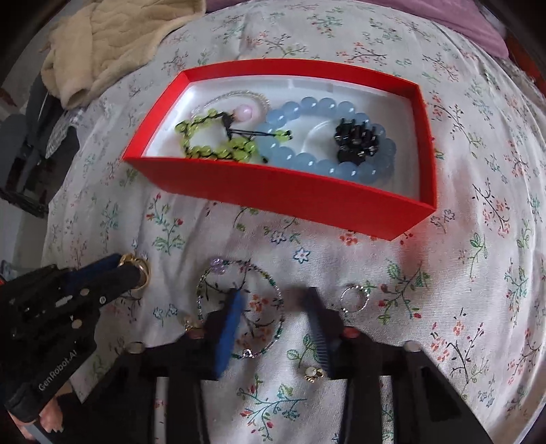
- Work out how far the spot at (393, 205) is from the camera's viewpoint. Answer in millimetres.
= 78
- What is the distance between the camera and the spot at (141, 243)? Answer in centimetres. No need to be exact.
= 15
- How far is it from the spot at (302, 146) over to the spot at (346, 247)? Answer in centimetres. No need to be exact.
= 6
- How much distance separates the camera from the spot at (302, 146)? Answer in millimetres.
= 109
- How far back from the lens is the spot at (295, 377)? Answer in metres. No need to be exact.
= 0.11
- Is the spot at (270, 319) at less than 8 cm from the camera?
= No.
